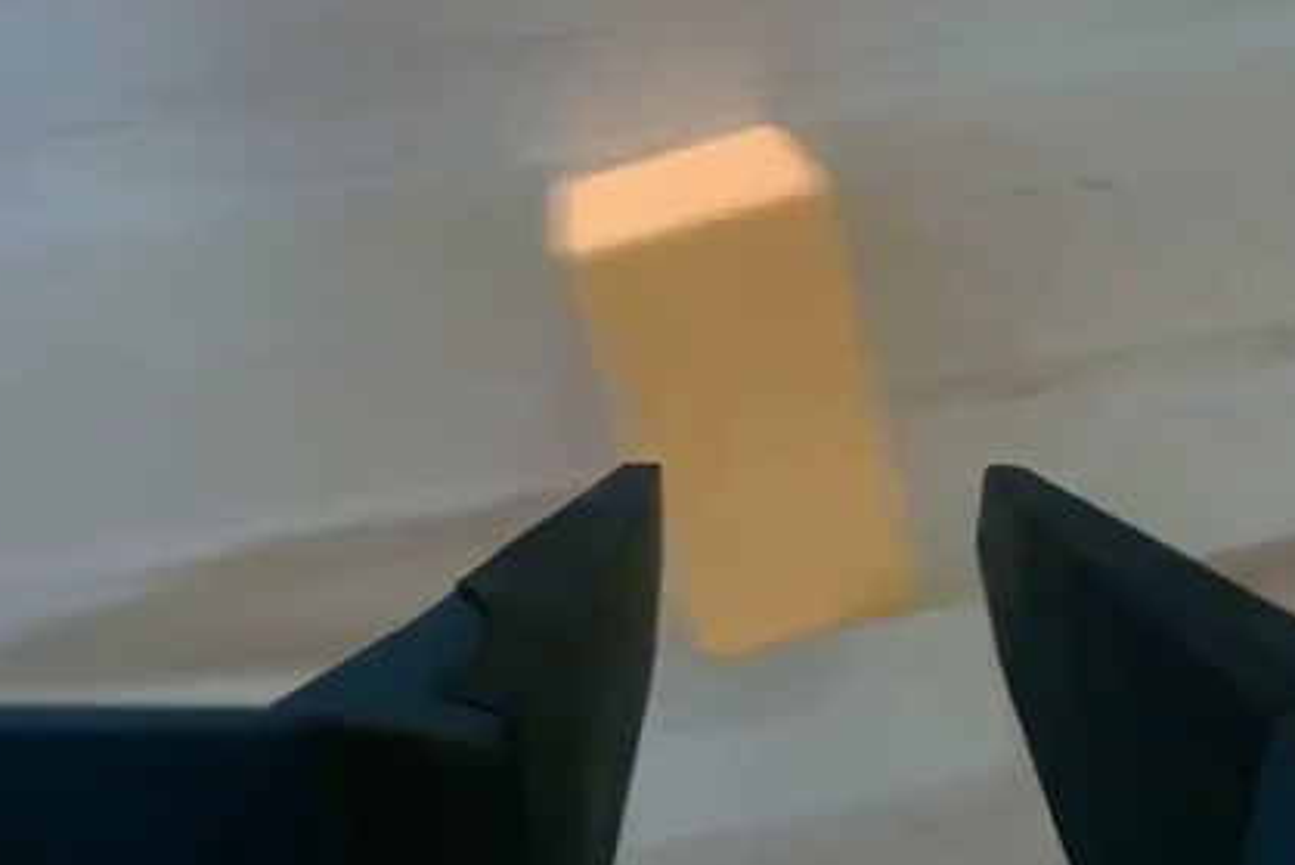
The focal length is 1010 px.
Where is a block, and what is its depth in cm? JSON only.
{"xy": [695, 234], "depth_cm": 10.7}
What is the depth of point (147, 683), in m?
0.156
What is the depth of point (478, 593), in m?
0.073
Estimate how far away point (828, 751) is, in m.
0.186
